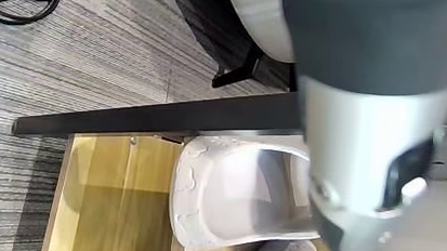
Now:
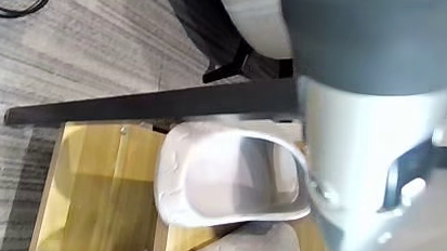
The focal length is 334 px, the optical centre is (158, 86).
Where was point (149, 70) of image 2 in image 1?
[158, 76]
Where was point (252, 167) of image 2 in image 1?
[270, 180]
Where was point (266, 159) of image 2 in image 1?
[284, 171]
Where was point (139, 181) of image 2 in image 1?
[150, 192]
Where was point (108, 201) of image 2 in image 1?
[119, 214]
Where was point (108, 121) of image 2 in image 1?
[120, 134]
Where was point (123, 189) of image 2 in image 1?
[134, 201]
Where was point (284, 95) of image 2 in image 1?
hidden
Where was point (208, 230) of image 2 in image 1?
out of view
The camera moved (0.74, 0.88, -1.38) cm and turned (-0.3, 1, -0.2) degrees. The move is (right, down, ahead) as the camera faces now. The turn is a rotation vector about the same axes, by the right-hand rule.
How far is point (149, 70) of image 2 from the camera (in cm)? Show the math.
Match in image 1: (158, 76)
Lens distortion: small
With the camera's turn undone = (158, 76) rotated by (0.3, -1, 0.2) degrees = (152, 74)
Shift in y = 74 - 70 = 4 px, too small to triangulate
Estimated depth ≈ 66.4 cm
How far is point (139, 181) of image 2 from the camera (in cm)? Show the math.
Match in image 1: (150, 192)
Lens distortion: small
With the camera's turn undone = (150, 192) rotated by (0.3, -1, 0.2) degrees = (144, 190)
Shift in y = 190 - 181 = 9 px, too small to triangulate
Estimated depth ≈ 46.6 cm
